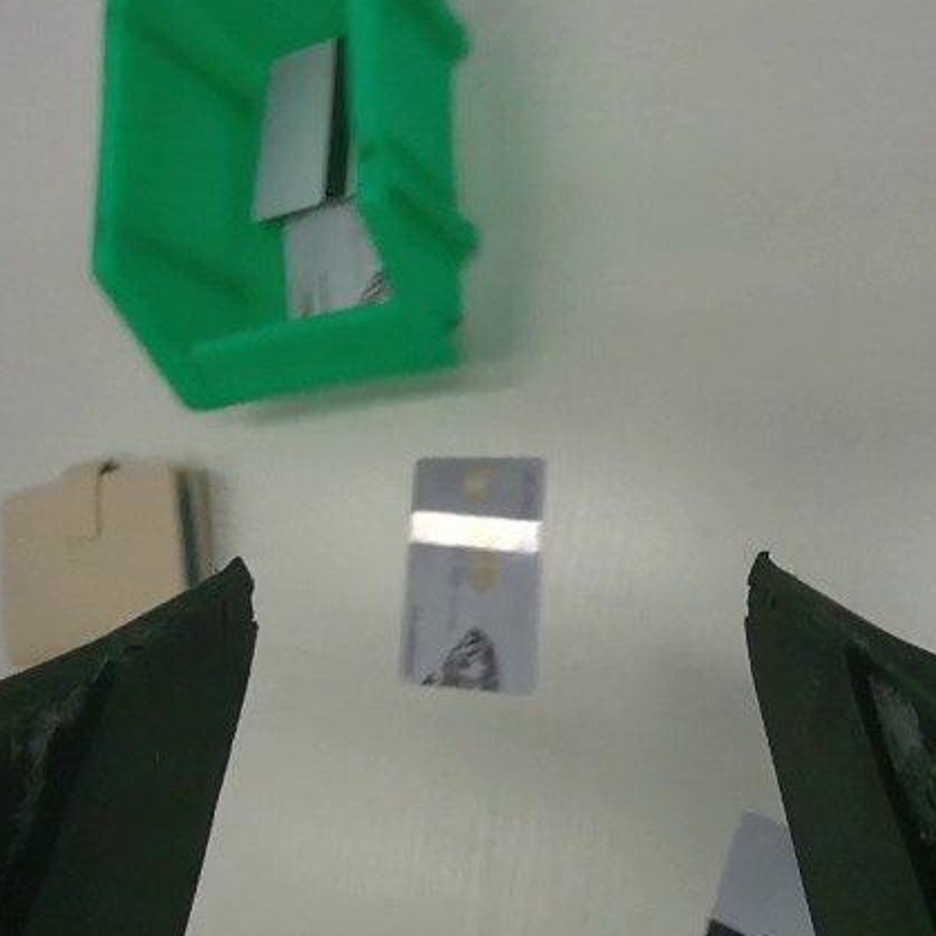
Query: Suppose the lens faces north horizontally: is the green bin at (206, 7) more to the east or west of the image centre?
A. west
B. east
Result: A
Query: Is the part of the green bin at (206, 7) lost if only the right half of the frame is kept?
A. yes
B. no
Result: A
